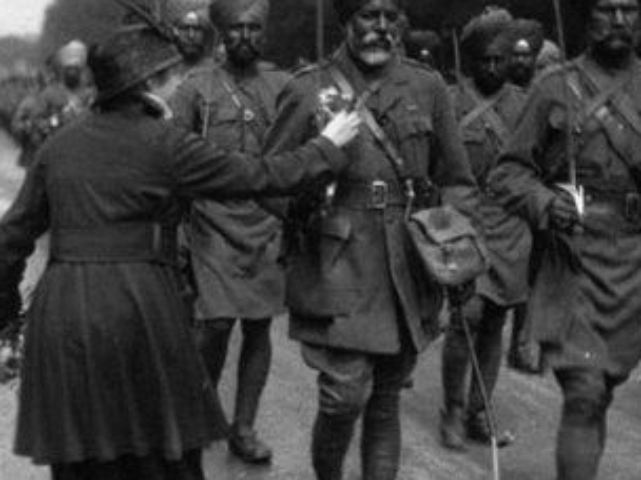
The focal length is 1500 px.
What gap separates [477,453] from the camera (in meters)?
7.42

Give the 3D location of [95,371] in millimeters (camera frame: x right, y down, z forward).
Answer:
(-711, 418, 4800)

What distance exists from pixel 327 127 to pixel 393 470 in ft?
4.40

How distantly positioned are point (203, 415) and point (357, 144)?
1.16 meters

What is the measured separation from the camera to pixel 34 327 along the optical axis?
485 cm

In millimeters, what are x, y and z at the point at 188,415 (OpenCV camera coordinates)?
(-432, 578, 4958)

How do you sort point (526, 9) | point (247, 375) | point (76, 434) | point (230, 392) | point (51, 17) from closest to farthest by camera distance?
point (76, 434), point (247, 375), point (230, 392), point (526, 9), point (51, 17)

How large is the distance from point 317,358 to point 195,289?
190cm

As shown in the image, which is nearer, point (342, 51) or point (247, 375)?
point (342, 51)

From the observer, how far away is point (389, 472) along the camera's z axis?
557cm

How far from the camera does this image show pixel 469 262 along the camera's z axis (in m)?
5.38

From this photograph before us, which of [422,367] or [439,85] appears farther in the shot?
[422,367]

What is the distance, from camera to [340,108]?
17.8ft

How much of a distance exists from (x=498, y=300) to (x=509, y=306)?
9 cm

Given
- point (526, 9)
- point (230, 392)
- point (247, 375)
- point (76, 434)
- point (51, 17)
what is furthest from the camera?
point (51, 17)

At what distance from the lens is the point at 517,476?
6.94m

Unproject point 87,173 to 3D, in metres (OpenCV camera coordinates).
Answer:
(-0.74, -0.21, 4.80)

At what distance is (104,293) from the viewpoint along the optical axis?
4812mm

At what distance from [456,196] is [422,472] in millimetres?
1851

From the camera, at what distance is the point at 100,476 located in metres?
4.94

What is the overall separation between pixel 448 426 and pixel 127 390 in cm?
307

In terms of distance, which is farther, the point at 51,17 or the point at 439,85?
the point at 51,17

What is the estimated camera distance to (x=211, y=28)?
8187 mm
